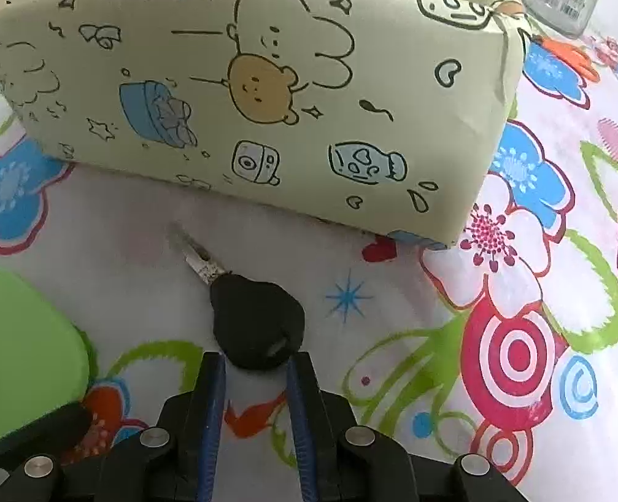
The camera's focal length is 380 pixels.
### Which is at less depth: point (458, 440) or point (89, 487)?
point (89, 487)

### I want to know how far point (520, 115) is from the camera. (in cm) Leave out the unit.
19.5

### what's the real distance point (498, 372) to point (520, 115)
(in cm) Leave out the unit.
15.5

